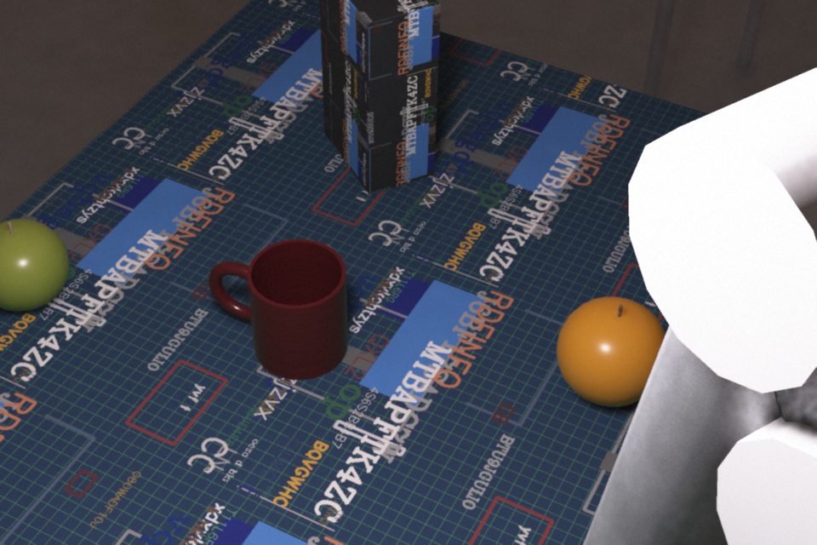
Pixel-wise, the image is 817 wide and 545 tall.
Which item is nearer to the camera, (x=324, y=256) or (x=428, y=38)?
(x=324, y=256)

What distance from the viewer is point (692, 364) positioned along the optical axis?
43.3 centimetres

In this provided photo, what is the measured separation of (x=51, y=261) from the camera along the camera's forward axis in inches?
37.15

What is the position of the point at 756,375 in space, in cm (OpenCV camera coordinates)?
(10.4, 3.1, 38.3)

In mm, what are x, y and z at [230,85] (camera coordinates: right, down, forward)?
(-165, -173, 1184)

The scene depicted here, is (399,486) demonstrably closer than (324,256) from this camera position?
Yes

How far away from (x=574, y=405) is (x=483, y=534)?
0.426 feet

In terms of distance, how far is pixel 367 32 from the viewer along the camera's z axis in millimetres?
964

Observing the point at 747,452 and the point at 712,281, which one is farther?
the point at 747,452

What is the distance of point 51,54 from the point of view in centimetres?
245.2

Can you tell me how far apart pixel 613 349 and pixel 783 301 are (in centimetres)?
51.2

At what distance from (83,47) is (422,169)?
1.564 metres

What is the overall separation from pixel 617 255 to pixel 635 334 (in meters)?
0.166

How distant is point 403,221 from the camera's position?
1.054 metres

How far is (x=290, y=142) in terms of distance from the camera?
1125 mm

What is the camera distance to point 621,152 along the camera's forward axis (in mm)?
1124

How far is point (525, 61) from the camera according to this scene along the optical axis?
1219 mm

